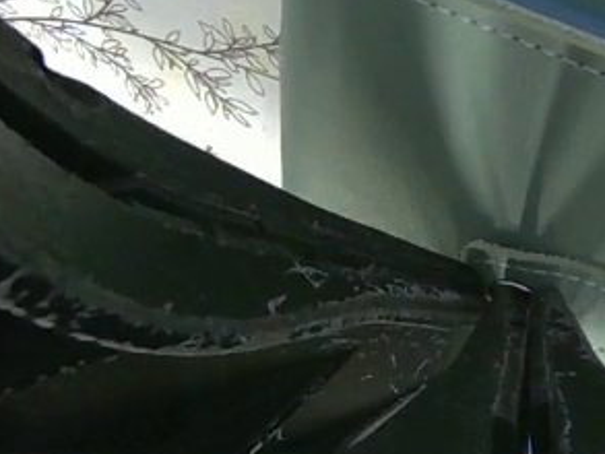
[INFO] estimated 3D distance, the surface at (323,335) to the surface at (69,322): 43 mm
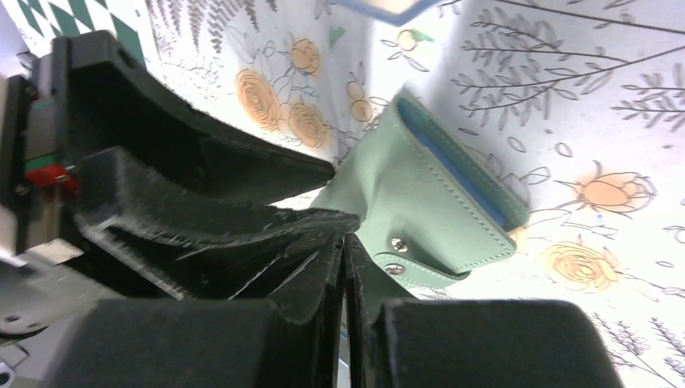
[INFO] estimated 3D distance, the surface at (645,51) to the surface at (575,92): 19 mm
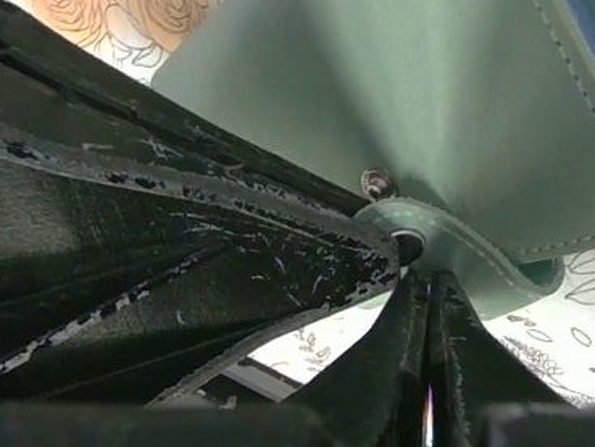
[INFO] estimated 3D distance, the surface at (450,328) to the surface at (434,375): 17 mm
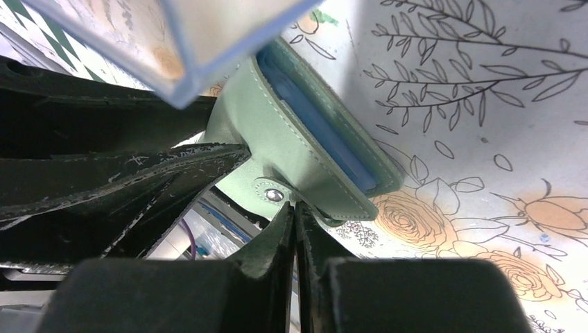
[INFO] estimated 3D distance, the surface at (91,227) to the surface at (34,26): 325 mm
